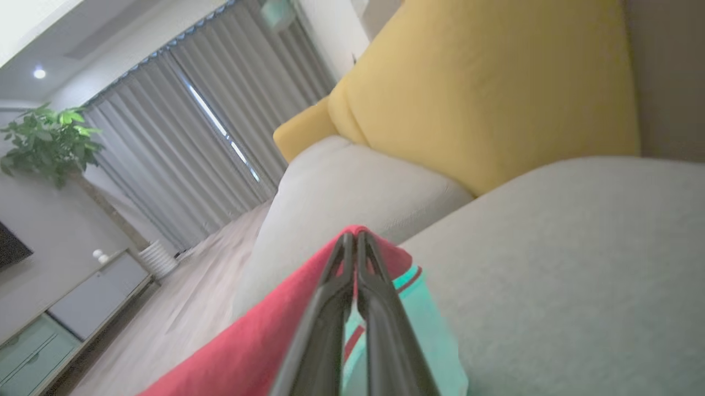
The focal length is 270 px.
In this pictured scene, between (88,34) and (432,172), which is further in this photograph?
(88,34)

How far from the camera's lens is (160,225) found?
3517 mm

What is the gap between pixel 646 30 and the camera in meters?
0.39

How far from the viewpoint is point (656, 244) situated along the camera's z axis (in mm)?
184

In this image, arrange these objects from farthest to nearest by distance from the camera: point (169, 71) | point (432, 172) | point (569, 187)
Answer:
1. point (169, 71)
2. point (432, 172)
3. point (569, 187)

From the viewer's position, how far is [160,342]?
4.947 feet

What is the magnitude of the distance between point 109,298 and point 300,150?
2.04m

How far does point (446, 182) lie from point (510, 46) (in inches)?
9.60

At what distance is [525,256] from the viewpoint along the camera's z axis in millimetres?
236

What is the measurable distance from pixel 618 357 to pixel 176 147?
4003mm

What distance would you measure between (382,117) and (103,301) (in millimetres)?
2552

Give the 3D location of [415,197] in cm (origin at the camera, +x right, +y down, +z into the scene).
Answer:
(12.3, -4.5, 53.3)

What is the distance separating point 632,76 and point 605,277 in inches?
18.91

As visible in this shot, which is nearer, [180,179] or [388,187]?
[388,187]

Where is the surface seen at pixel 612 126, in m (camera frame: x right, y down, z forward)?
(0.448, -0.164, 0.451)

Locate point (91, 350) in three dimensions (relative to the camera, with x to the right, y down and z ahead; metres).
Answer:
(-2.132, 1.057, 2.117)

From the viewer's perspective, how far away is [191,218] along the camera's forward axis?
3562 mm

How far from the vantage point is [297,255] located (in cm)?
56.6

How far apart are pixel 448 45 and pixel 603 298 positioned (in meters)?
0.40

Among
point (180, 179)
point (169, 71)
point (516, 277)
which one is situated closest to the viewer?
point (516, 277)

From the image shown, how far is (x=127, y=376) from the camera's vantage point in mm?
1368

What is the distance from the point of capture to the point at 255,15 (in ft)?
9.72

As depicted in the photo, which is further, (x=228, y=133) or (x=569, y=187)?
(x=228, y=133)
